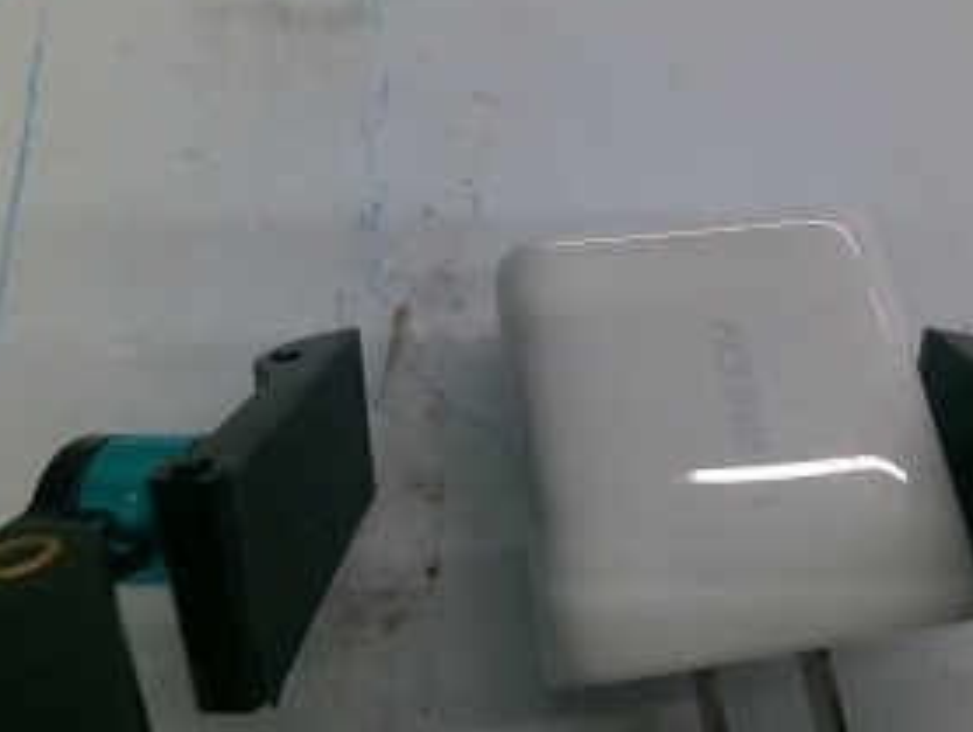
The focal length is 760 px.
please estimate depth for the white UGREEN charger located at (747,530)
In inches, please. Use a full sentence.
Measured from the camera, the white UGREEN charger located at (747,530) is 3.0 inches away.
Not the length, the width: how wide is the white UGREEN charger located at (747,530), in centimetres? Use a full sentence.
A grasp on the white UGREEN charger located at (747,530) requires a jaw opening of about 4.4 centimetres.
